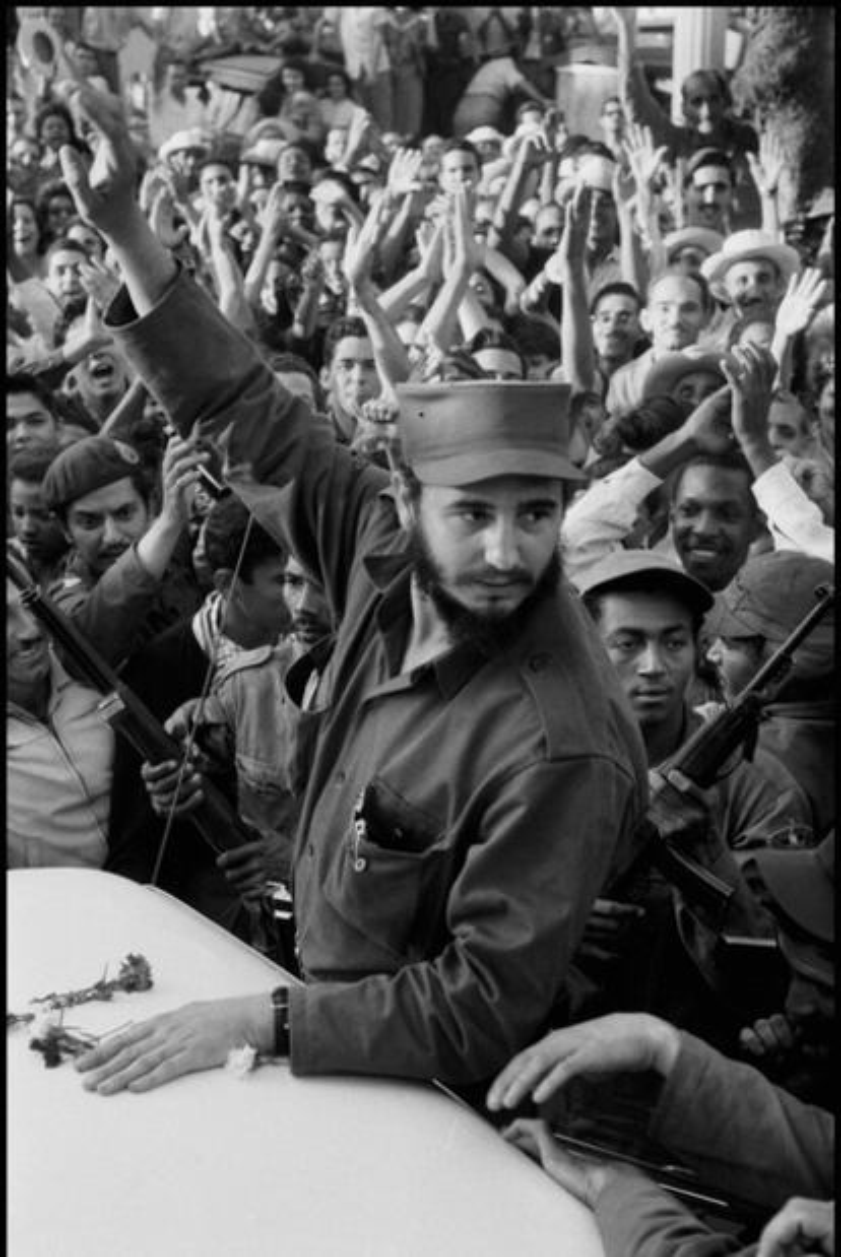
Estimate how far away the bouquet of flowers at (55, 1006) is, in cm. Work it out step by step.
Edges: (8, 1030), (145, 957)
Real span ≈ 17.6 cm
Apparent span = √((145 - 8)² + (1030 - 957)²) = 155 px
Focal length ≈ 1720 px
Depth = focal length × real span / apparent span = 1720 × 17.6 / 155 = 195.3 cm
